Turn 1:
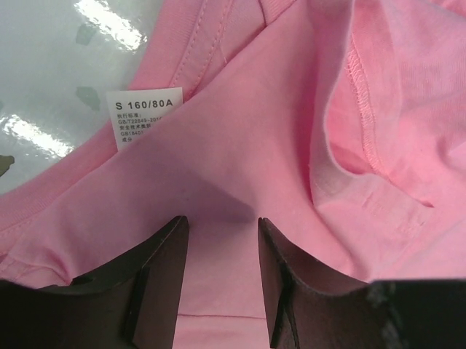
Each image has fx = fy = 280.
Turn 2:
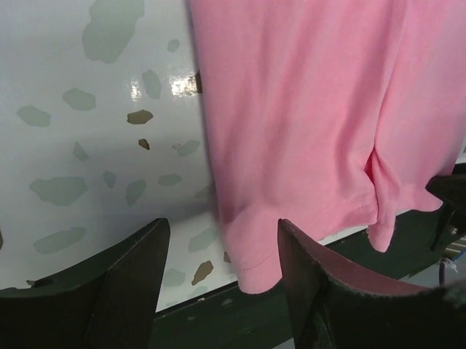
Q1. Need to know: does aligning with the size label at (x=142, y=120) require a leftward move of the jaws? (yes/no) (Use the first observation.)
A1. Yes.

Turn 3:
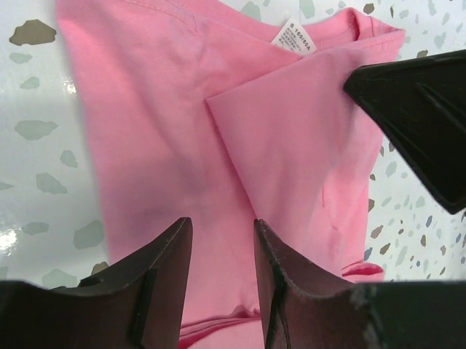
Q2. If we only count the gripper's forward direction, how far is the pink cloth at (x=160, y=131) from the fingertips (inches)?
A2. 1.9 inches along the approach axis.

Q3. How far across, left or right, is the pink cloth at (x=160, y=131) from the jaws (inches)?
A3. That's 1.4 inches to the left.

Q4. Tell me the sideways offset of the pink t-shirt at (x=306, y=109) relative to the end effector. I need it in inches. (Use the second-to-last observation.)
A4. 1.8 inches to the right to line up with the pink t-shirt at (x=306, y=109).

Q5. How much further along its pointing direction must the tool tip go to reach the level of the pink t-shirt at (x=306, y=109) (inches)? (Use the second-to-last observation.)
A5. About 2.0 inches, forward only.

